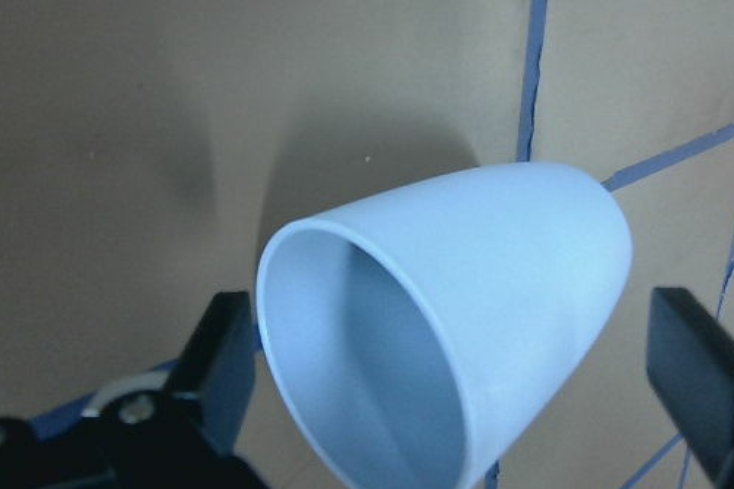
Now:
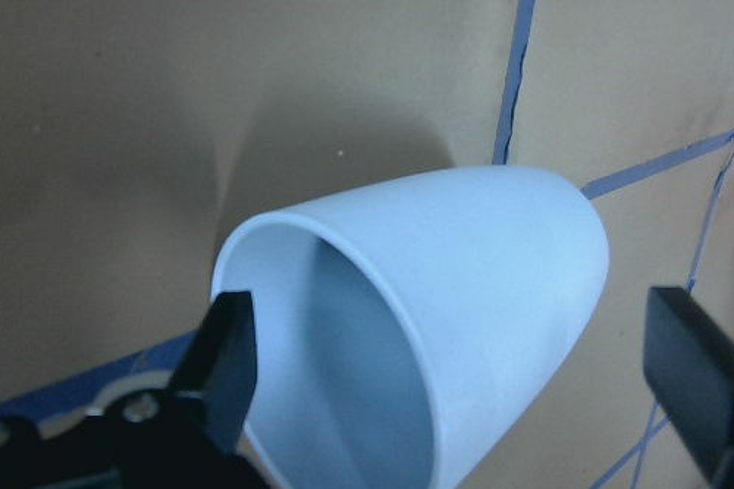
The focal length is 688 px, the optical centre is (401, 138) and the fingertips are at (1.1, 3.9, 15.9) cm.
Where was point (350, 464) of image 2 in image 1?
[394, 448]
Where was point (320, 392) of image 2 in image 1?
[358, 386]
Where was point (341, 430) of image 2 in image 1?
[384, 417]
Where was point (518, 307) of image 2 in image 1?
[538, 299]
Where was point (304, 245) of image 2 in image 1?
[338, 248]
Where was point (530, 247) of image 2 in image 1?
[549, 241]
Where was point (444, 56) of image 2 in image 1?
[460, 61]
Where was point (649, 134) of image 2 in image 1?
[675, 121]
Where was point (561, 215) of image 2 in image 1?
[580, 208]
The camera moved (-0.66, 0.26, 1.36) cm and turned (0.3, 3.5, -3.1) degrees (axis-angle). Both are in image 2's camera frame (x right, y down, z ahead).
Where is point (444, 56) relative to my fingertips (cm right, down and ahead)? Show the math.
Match in image 1: (460, 61)
Lens distortion: small
Without the rotation = (460, 61) rotated by (-0.3, -3.5, 3.1) degrees = (422, 67)
Shift in x = 422 - 444 = -22 px
Pixels from centre = 422 - 401 = 21 px
Depth = (focal length · move right - pixels from centre · move ahead) / shift = (688 · (-0.66) - 21 · 1.36) / (-22) = (-454.08 - 28.56) / (-22) = -482.64 / (-22) = 21.9 cm
Right of the camera = (x - centre x) · depth / focal length = (444 - 401) · 21.9 / 688 = 1.4 cm
Down from the camera = (y - centre y) · depth / focal length = (56 - 138) · 21.9 / 688 = -2.6 cm
From the fingertips = (right, down, depth) - fingertips = (1.4, -2.6, 21.9) - (1.1, 3.9, 15.9) = (0.3, -6.5, 6.0) cm
Would the fingertips close on that exact spot? no
